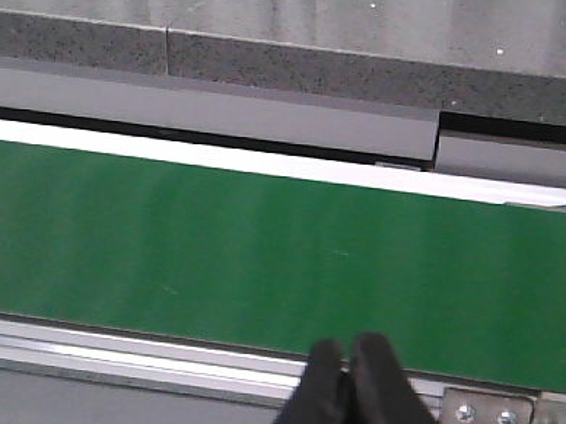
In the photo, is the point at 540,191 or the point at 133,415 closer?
the point at 133,415

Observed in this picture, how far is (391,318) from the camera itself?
30.4cm

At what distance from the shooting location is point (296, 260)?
339 mm

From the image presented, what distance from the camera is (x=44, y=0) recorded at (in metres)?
0.615

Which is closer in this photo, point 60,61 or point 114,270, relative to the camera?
point 114,270

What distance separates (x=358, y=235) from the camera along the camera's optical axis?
0.361 meters

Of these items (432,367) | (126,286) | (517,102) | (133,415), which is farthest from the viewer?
(517,102)

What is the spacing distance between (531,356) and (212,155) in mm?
361

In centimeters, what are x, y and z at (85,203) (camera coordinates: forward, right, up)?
(37.6, -10.0, 0.5)

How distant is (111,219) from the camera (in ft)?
1.193

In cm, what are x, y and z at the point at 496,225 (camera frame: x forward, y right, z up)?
(37.5, 11.4, -0.7)

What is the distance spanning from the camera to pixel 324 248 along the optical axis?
0.349m

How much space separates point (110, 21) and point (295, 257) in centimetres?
32.4

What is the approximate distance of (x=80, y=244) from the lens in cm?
34.4

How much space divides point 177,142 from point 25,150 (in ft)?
0.683

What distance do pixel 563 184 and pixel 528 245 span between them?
0.256 metres

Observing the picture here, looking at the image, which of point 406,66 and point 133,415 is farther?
point 406,66

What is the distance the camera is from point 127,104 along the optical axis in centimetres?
61.7

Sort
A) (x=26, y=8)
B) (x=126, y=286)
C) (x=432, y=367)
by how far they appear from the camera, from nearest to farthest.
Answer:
1. (x=432, y=367)
2. (x=126, y=286)
3. (x=26, y=8)

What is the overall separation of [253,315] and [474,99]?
323mm

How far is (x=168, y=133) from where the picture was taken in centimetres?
62.4

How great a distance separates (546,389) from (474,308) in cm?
5.3

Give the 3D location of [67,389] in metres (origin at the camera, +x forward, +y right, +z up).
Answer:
(0.360, -0.103, -0.086)
